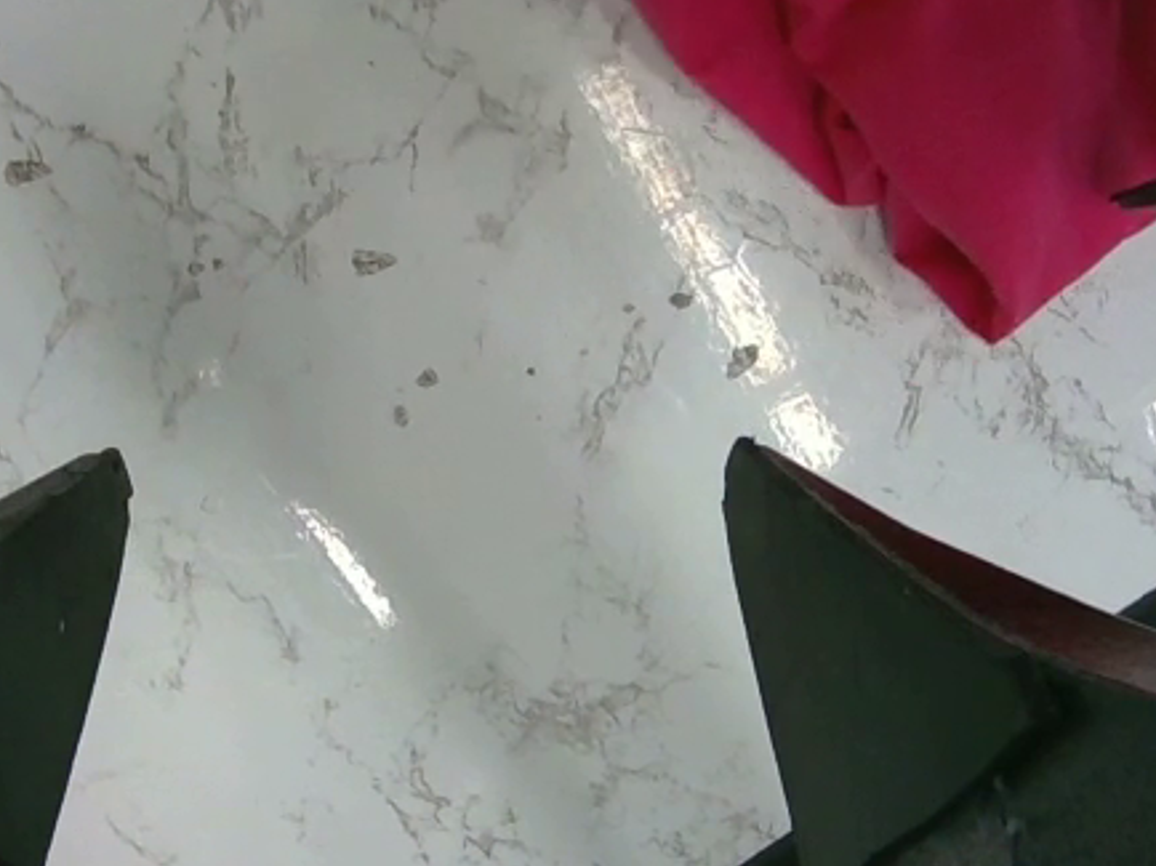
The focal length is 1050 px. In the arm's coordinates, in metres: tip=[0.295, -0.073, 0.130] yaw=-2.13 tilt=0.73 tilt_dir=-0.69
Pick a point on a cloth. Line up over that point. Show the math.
Cloth: pixel (978, 46)
Spot straight below the gripper: (376, 343)
Gap right in the image ~ 0.138 m
Gap up in the image ~ 0.071 m
Image right, in the arm's axes = (cos(yaw), sin(yaw)) = (cos(-2.13), sin(-2.13)) = (-0.531, -0.848)
Image up, in the arm's axes = (-sin(yaw), cos(yaw)) = (0.848, -0.531)
Move = gap right * image right + gap up * image up = 0.138 * (-0.531, -0.848) + 0.071 * (0.848, -0.531) = (-0.013, -0.155) m
Goal = tip + move = (0.295, -0.073) + (-0.013, -0.155) = (0.282, -0.228) m
Length of the move = sqrt((-0.013)**2 + (-0.155)**2) = 0.156 m
Lined up before moving (within 0.02 m)? 0.156 >= 0.02, so no
